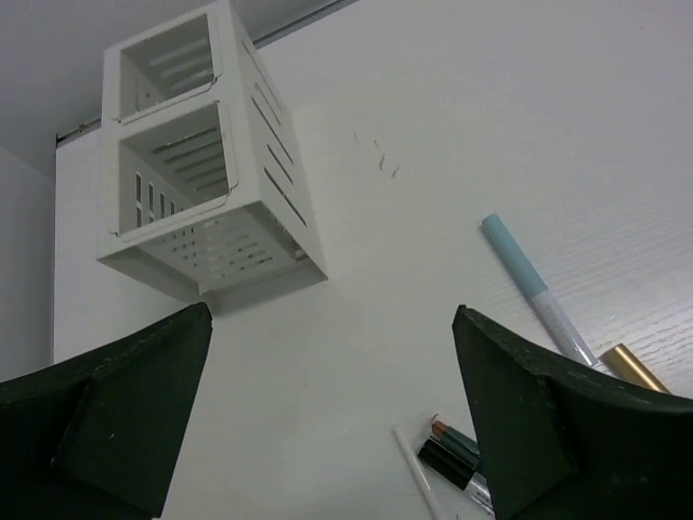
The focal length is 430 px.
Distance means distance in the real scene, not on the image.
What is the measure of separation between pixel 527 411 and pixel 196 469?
0.299 meters

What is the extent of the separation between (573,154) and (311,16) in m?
0.348

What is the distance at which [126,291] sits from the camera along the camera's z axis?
0.396 metres

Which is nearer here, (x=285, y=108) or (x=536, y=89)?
(x=536, y=89)

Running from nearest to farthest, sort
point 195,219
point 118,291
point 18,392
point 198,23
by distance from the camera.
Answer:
point 18,392, point 195,219, point 198,23, point 118,291

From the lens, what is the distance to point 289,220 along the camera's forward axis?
28.1cm

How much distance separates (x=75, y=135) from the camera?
0.536 m

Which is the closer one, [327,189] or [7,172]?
[327,189]

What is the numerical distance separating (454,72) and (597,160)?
15.2 centimetres

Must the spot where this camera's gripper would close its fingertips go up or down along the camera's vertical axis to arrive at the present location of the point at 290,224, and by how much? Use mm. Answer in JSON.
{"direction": "up", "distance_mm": 42}

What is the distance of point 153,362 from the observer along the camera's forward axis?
10.7 centimetres

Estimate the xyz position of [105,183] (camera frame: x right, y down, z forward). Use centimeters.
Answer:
(-15.6, -4.9, 26.8)

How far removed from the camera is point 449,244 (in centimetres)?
32.8

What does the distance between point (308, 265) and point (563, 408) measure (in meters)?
0.280

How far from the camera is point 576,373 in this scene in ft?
0.282

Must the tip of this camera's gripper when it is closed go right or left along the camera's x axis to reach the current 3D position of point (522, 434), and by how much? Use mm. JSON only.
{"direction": "right", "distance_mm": 44}

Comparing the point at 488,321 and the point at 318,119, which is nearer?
the point at 488,321

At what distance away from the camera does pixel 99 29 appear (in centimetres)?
47.6

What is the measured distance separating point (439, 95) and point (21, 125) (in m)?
0.528

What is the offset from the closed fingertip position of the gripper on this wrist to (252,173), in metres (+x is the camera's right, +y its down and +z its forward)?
(-0.049, -0.068, 0.094)

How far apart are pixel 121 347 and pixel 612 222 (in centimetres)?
31.8

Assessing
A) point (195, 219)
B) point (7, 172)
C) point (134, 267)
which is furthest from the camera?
point (7, 172)

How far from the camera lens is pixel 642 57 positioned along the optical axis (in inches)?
13.56

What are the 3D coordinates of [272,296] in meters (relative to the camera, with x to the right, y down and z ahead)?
(-0.065, 0.030, 0.352)

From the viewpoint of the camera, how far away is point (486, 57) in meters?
0.388

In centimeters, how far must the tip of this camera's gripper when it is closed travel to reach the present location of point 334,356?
17.8

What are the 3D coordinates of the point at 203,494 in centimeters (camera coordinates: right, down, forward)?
(-10.7, 17.0, 30.6)
